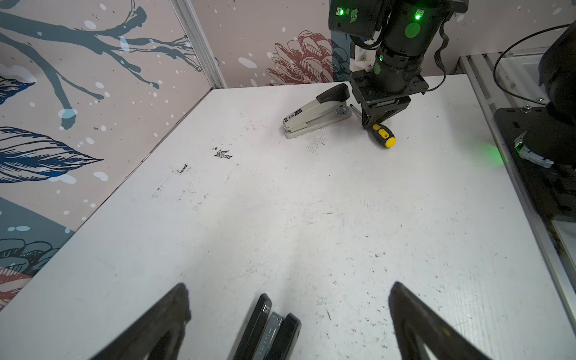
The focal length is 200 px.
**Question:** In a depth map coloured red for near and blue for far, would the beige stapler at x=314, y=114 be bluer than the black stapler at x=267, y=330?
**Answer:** yes

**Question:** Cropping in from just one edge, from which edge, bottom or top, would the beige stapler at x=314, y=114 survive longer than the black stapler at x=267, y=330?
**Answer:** bottom

